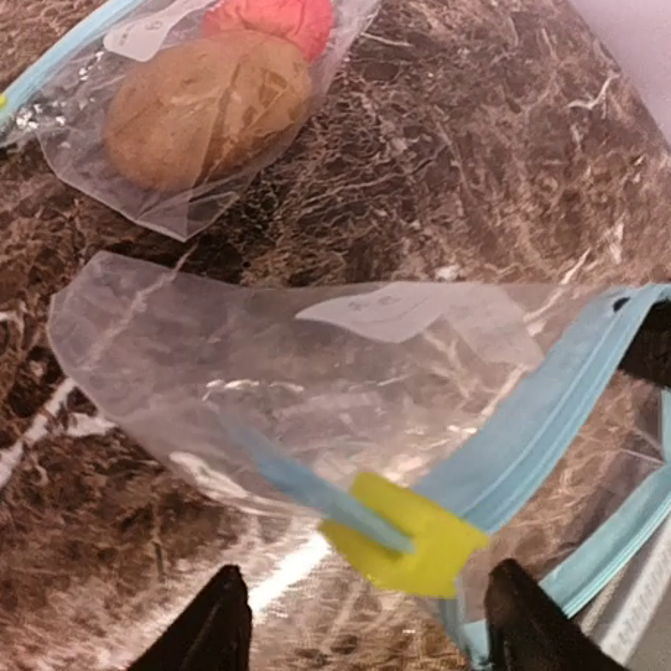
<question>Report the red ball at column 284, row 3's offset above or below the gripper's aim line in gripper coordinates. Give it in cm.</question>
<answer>up by 13.7cm</answer>
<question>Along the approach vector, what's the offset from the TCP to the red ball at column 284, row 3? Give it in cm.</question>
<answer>approx. 16.7cm</answer>
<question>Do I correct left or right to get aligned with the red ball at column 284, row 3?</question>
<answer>left</answer>
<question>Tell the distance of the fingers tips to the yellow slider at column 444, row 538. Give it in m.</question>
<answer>approx. 0.033m</answer>
